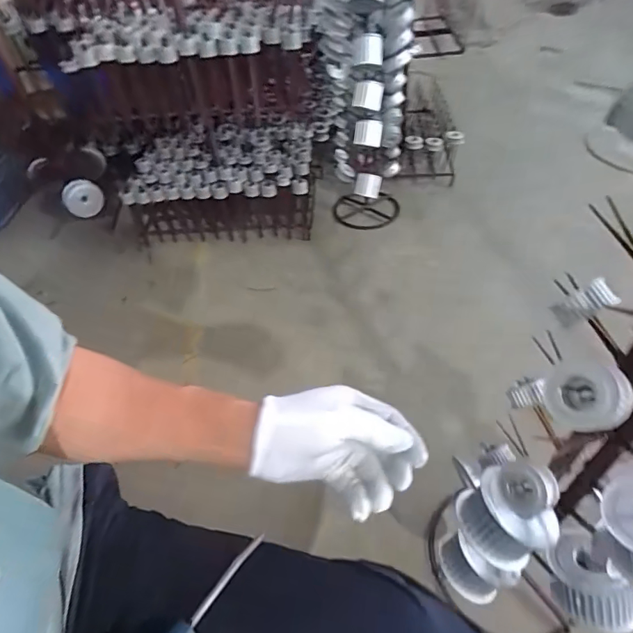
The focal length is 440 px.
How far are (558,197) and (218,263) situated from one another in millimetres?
1080

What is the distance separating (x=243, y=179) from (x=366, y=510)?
97.7cm

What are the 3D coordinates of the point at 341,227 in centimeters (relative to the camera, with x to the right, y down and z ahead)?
(7.5, -26.8, 131.7)

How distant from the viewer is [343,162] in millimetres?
1236

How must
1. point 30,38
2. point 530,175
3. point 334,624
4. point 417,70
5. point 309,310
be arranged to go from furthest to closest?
1. point 417,70
2. point 530,175
3. point 30,38
4. point 309,310
5. point 334,624

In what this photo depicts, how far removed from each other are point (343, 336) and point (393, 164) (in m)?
0.54

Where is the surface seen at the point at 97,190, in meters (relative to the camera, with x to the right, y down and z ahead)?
(-0.622, -0.358, 1.236)

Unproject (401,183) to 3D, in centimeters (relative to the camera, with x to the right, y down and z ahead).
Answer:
(28.1, -44.0, 144.0)

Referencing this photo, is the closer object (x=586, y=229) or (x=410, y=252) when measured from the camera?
(x=410, y=252)

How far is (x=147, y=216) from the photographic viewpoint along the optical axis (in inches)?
53.24

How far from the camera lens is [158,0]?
1107 millimetres

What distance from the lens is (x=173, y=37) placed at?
903mm

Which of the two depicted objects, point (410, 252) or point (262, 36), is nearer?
point (262, 36)

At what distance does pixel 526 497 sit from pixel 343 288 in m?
0.76

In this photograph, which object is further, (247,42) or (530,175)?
(530,175)

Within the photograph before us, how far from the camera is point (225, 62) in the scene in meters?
0.87

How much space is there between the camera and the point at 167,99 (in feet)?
3.07

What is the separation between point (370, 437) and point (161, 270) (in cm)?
96.7

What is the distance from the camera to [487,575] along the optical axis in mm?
517

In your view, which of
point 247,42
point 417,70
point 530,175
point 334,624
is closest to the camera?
point 334,624

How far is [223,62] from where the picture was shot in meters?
0.87

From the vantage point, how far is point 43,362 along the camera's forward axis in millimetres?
329

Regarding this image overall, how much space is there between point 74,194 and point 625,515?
4.461ft
